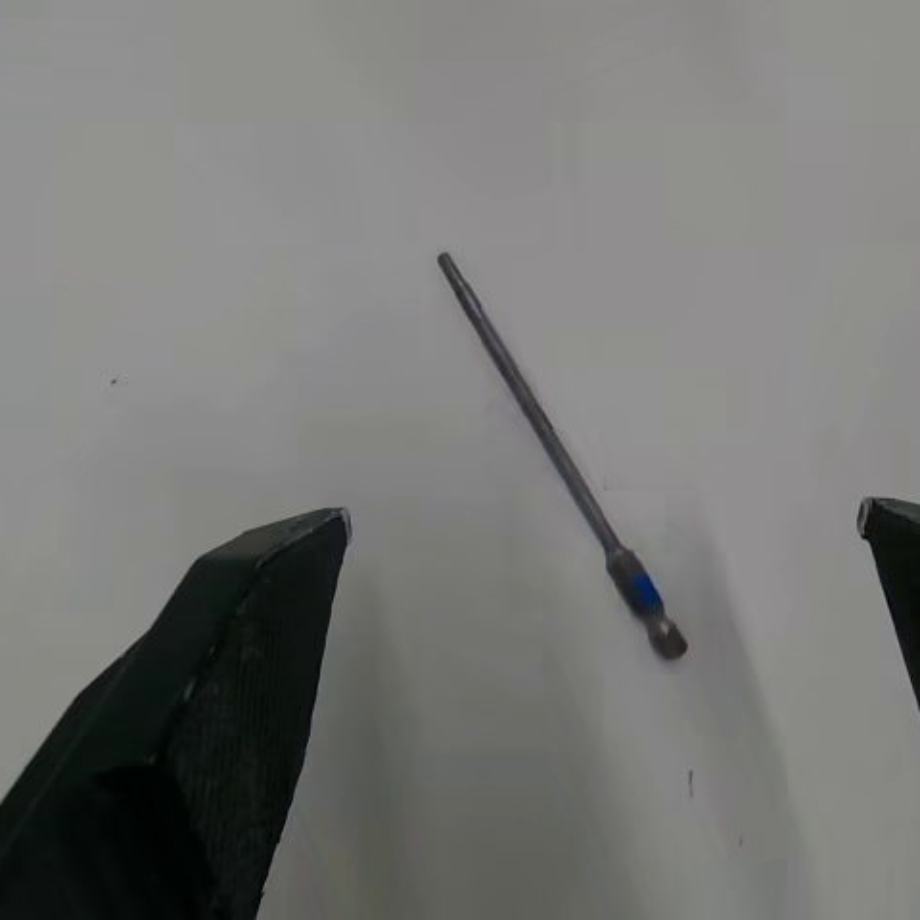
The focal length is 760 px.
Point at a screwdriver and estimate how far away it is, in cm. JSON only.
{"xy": [625, 570], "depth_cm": 16.3}
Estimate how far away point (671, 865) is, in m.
0.157
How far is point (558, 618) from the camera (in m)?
0.155
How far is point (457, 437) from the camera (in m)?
0.153
